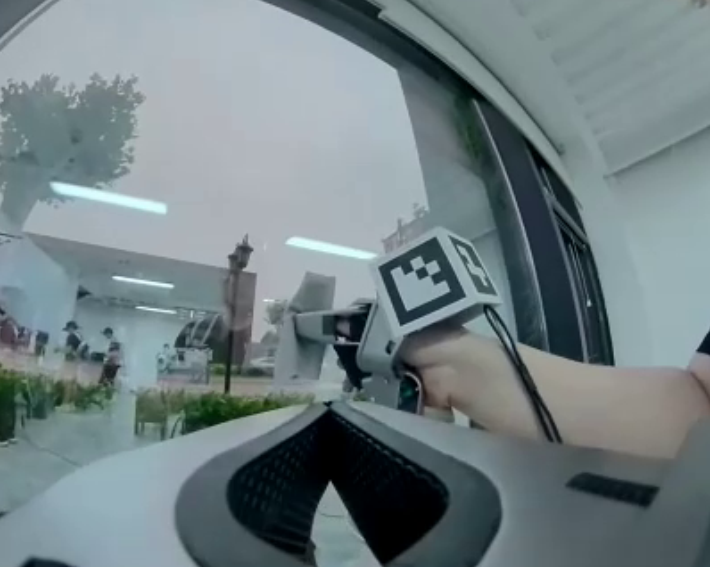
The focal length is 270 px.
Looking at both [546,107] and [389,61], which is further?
[546,107]

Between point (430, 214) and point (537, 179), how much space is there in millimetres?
517

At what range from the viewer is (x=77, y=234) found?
1.083 ft

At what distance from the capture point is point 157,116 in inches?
17.41

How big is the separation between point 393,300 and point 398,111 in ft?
3.446

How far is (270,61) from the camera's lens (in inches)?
25.19

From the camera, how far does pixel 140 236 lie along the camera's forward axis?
41.1 cm

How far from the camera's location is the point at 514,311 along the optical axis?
984 mm

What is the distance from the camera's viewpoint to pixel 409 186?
906mm

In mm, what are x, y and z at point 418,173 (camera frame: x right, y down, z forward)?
(240, -403, 951)

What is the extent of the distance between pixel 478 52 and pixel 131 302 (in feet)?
5.405

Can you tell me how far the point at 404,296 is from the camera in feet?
0.648

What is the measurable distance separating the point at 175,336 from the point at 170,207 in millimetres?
261

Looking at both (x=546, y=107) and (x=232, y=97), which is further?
(x=546, y=107)

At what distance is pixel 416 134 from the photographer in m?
1.004

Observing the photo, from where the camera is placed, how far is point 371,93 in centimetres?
88.7

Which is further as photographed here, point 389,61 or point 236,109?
point 389,61

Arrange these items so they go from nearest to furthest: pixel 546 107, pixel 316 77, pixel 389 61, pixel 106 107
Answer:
pixel 106 107, pixel 316 77, pixel 389 61, pixel 546 107

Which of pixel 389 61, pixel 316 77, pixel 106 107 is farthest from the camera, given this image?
pixel 389 61

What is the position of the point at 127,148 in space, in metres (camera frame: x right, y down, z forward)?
(-0.460, -0.279, 0.399)

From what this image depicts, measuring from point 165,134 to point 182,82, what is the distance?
0.164m

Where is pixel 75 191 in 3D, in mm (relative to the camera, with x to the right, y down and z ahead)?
(-514, -171, 329)

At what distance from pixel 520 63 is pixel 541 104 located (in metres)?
0.364
